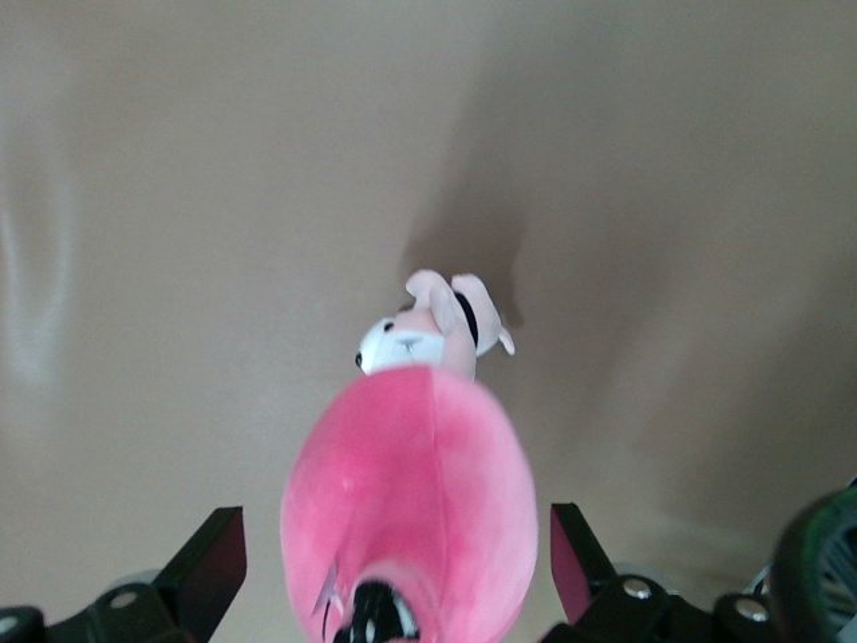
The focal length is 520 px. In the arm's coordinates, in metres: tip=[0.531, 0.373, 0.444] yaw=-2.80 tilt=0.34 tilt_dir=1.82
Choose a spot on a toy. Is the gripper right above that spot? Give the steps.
Toy: at (414, 494)
Where the gripper would land: (430, 197)
Error right in the image ≈ 0.002 m
Error up in the image ≈ -0.036 m
Image right, in the arm's axes = (cos(yaw), sin(yaw)) = (cos(-2.80), sin(-2.80)) = (-0.942, -0.335)
Image up, in the arm's axes = (-sin(yaw), cos(yaw)) = (0.335, -0.942)
Move = error right · image right + error up · image up = 0.002 · (-0.942, -0.335) + (-0.036) · (0.335, -0.942) = (-0.014, 0.033) m
Target = tip + move = (0.531, 0.373) + (-0.014, 0.033) = (0.517, 0.406) m
Length of the move = √((-0.014)² + 0.033²) = 0.036 m
Lined up (within 0.02 m)? 0.036 ≥ 0.02, so no
